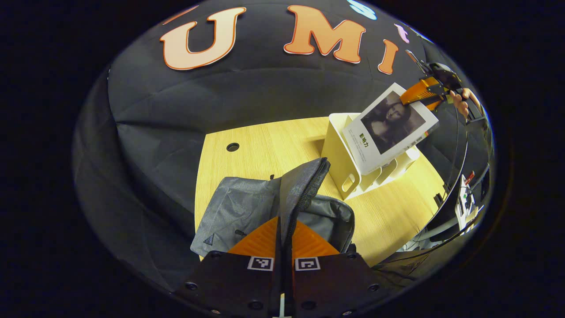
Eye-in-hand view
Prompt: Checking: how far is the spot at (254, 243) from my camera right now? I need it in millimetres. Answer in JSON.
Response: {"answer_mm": 88}

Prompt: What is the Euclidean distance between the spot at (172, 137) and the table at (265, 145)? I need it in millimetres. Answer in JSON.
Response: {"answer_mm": 477}

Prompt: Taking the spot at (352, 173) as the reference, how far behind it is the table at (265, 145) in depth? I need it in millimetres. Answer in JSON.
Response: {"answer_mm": 232}

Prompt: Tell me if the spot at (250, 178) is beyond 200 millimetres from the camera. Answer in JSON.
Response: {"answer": true}

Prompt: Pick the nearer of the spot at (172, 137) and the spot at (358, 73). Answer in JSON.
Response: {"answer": "spot at (358, 73)"}

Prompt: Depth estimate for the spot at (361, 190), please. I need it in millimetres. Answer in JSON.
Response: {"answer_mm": 418}

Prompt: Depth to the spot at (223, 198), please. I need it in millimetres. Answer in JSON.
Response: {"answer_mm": 364}

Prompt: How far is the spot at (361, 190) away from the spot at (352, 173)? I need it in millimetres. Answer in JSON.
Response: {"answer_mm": 135}

